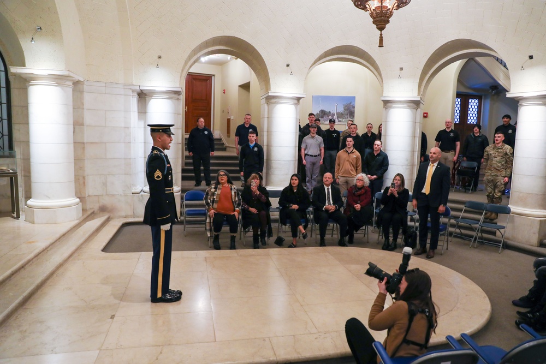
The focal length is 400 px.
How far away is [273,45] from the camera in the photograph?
303 inches

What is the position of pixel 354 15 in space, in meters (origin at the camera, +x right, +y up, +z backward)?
(1.59, 3.26, -7.88)

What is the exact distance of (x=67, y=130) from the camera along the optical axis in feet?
19.8

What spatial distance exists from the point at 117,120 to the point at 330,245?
425 centimetres

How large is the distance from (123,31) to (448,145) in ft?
23.1

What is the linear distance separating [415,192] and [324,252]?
1.67 m

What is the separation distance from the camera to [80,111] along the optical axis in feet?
22.0

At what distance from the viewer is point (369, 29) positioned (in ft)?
26.1

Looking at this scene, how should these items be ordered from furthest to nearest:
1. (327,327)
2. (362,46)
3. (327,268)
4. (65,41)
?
1. (362,46)
2. (65,41)
3. (327,268)
4. (327,327)

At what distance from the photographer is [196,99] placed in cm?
1387

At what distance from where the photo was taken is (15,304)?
347cm

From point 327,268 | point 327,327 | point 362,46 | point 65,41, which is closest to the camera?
point 327,327

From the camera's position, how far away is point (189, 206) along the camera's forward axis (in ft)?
25.1

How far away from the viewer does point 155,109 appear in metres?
7.20

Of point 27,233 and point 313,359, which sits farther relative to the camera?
point 27,233

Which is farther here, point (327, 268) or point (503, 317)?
point (327, 268)

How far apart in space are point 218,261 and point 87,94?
3.83 meters

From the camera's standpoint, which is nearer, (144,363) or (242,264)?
(144,363)

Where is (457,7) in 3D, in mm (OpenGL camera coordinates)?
(3351, 3177, -7340)

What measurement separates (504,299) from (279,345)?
2830mm

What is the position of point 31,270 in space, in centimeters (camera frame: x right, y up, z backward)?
(-254, -94, -425)

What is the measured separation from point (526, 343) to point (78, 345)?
2922 mm

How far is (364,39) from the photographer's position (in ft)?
26.1
